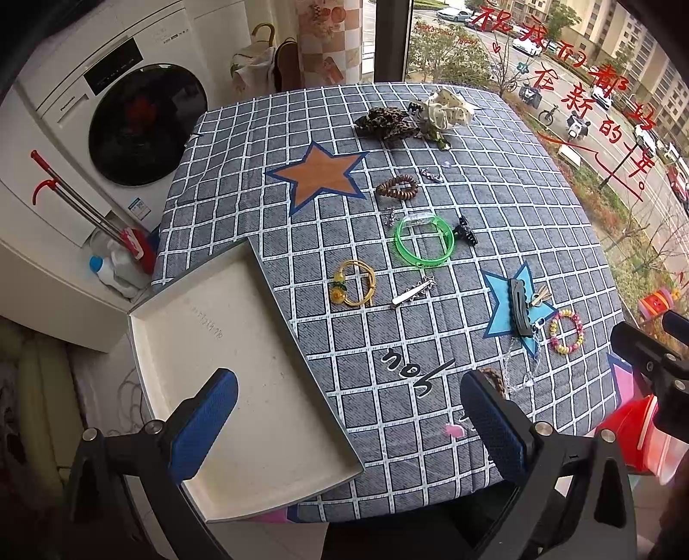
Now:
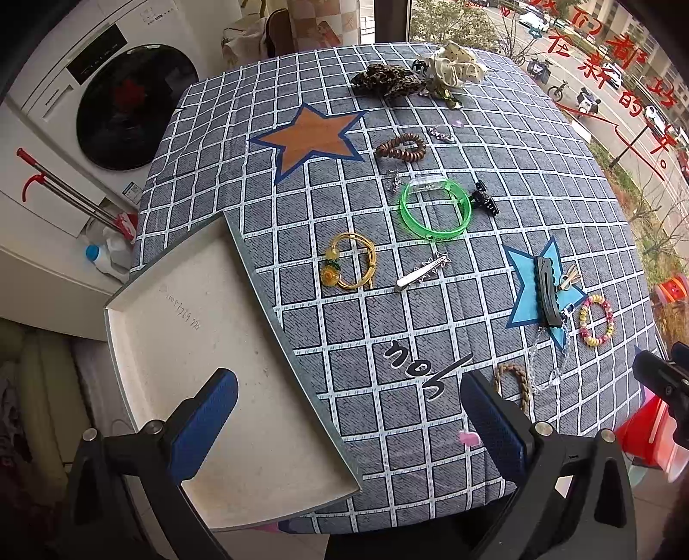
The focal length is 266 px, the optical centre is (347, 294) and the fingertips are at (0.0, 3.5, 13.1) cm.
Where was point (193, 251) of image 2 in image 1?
[218, 269]
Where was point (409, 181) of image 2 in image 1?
[403, 217]
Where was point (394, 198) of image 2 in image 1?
[390, 231]
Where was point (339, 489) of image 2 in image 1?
[344, 475]
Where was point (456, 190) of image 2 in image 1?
[442, 224]
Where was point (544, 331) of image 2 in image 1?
[517, 341]
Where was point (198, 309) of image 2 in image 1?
[221, 320]
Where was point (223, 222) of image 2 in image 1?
[247, 246]
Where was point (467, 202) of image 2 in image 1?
[451, 234]
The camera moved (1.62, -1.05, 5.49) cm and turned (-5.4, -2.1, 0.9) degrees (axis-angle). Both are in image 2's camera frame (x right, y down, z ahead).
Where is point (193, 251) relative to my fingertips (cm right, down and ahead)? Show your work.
Match in image 1: (218, 269)
Lens distortion: too large to triangulate
Depth ≈ 26.2 cm
Right of the camera ≈ -17.4 cm
Down from the camera ≈ -4.8 cm
Offset = (right, down, depth) - fingertips = (-17.4, -4.8, 26.2) - (0.0, 3.5, 13.1) = (-17.4, -8.3, 13.1) cm
Is that point where the fingertips would close? no
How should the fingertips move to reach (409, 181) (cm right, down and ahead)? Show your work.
Match in image 1: (403, 217)
Lens distortion: small
With the camera's turn undone = (403, 217) rotated by (5.4, 2.1, -0.9) degrees = (414, 187)
Parallax in y = 187 - 181 = 6 px, too small to triangulate
Depth ≈ 25.7 cm
Right of the camera ≈ 6.6 cm
Down from the camera ≈ -11.9 cm
Offset = (right, down, depth) - fingertips = (6.6, -11.9, 25.7) - (0.0, 3.5, 13.1) = (6.6, -15.4, 12.6) cm
Is that point where the fingertips would close? no
